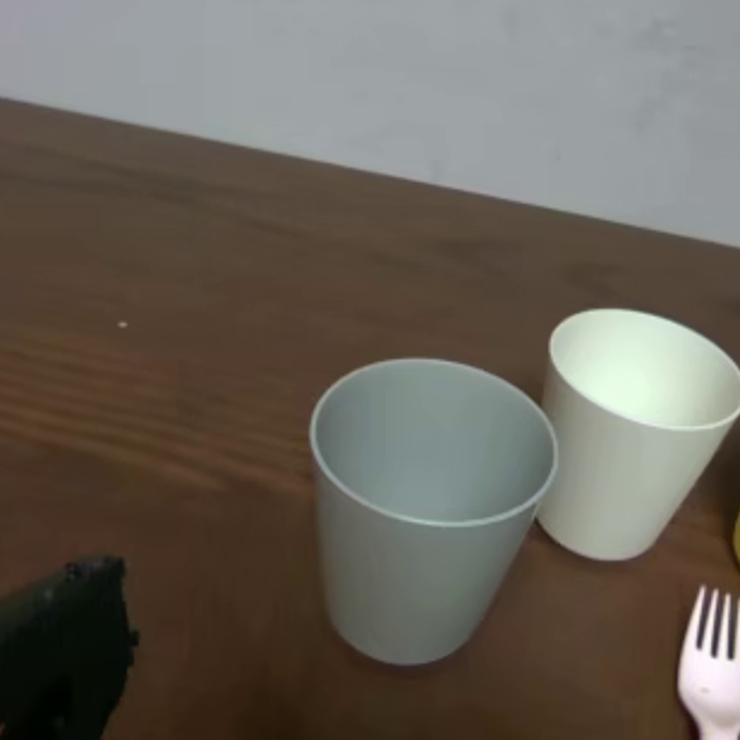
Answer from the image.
Looking at the picture, what's the actual width of the cup seen at (427, 434)? Report lengths in centimeters. Number only.
Answer: 6.5
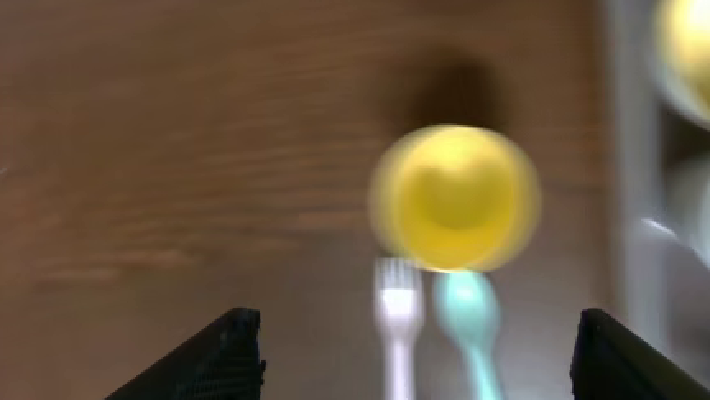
Looking at the picture, what's the actual width of the yellow bowl seen at (454, 203)? Report lengths in centimeters. Number only.
Answer: 7.5
